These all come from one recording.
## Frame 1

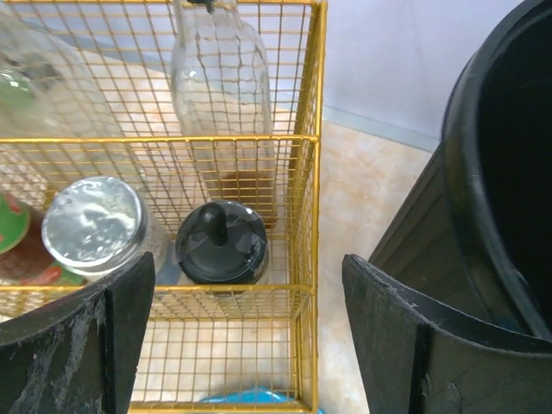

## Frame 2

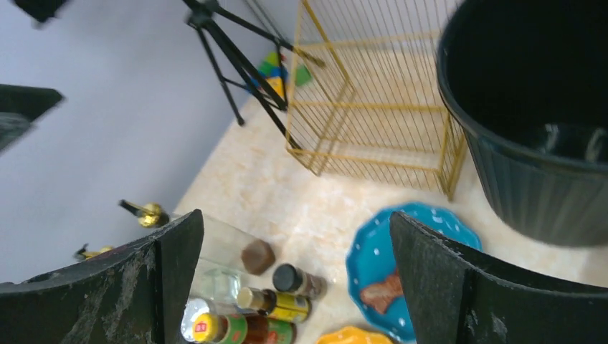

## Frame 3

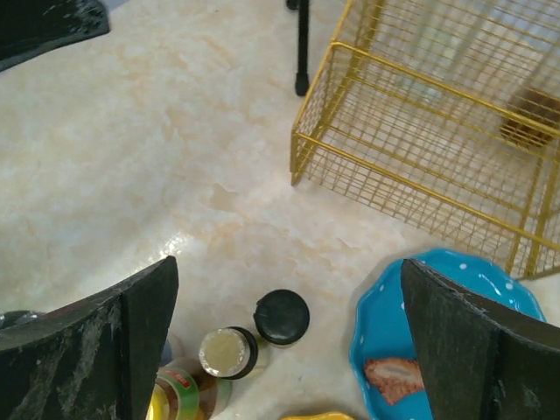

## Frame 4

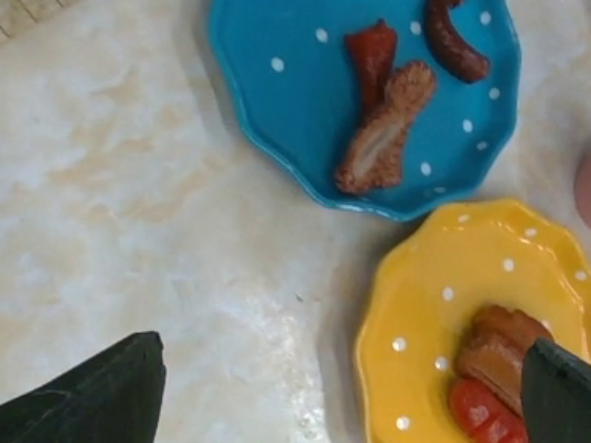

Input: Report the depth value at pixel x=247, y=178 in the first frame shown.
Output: about 0.281 metres
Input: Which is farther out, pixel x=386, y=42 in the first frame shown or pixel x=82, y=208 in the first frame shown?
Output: pixel x=386, y=42 in the first frame shown
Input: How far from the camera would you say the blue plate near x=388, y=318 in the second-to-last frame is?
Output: about 0.368 metres
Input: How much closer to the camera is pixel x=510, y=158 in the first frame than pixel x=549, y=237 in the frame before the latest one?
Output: 0.115 metres
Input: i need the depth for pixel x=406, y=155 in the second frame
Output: about 0.550 metres
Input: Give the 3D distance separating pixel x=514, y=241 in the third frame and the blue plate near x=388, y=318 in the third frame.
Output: about 0.174 metres
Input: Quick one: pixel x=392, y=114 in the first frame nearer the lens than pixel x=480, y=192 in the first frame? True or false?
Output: false
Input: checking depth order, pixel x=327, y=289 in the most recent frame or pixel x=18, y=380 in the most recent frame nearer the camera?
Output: pixel x=18, y=380 in the most recent frame
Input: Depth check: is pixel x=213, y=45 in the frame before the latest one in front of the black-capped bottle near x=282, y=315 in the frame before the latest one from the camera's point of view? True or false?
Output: false
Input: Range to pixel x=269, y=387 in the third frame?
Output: about 0.358 metres
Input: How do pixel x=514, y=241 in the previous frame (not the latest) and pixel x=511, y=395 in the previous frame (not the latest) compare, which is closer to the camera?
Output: pixel x=511, y=395 in the previous frame (not the latest)
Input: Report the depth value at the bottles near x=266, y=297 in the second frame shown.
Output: about 0.427 metres
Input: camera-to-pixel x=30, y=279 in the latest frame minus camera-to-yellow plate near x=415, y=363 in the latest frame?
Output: about -0.066 metres
